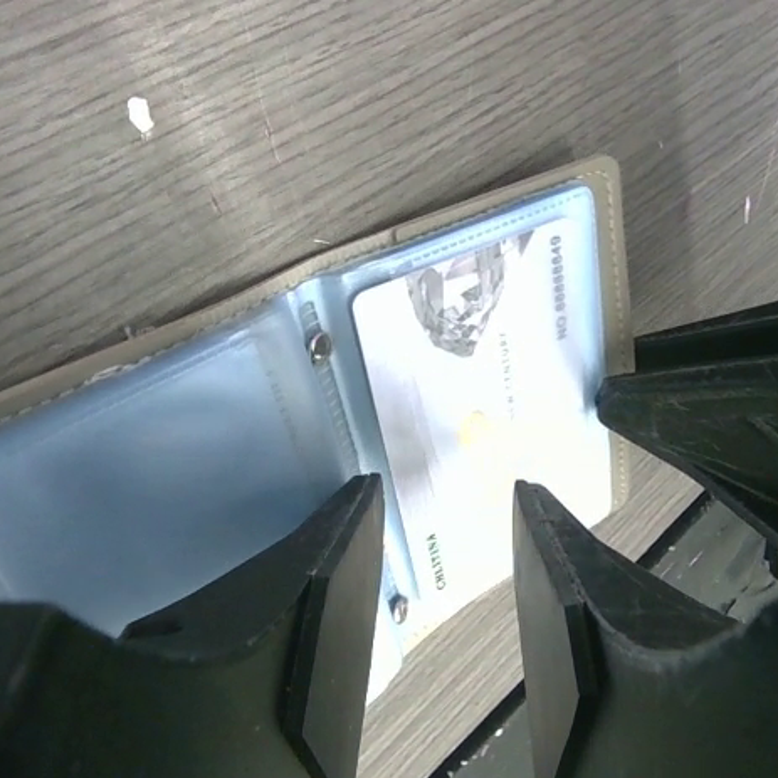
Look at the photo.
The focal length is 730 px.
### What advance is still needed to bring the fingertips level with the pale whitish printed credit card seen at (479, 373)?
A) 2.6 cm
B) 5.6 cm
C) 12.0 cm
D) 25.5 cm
A) 2.6 cm

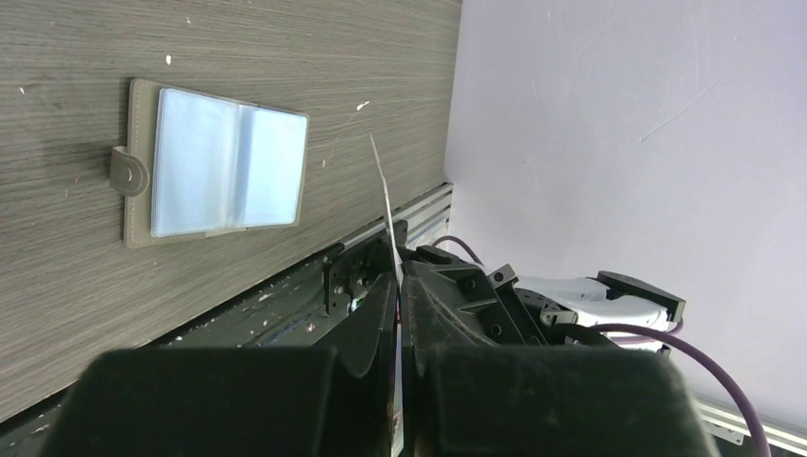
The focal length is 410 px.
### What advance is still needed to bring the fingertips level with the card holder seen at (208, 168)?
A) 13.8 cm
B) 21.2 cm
A) 13.8 cm

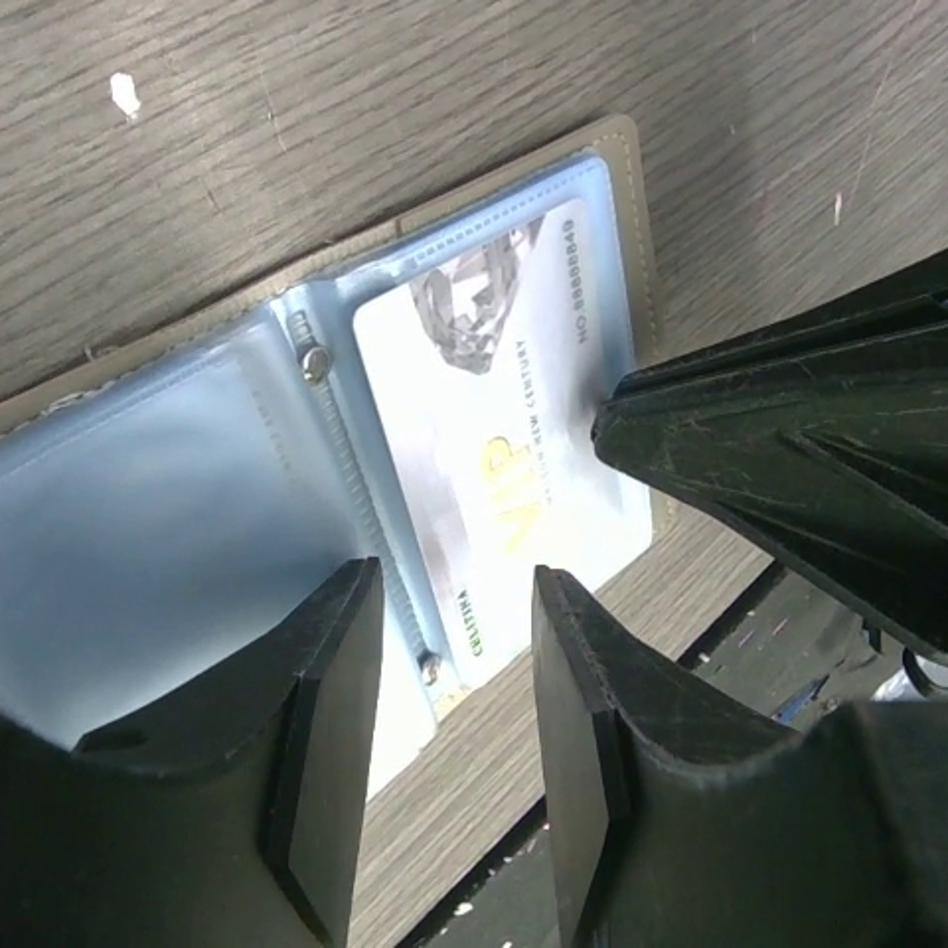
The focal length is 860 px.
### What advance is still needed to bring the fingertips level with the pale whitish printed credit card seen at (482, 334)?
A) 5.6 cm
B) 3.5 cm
B) 3.5 cm

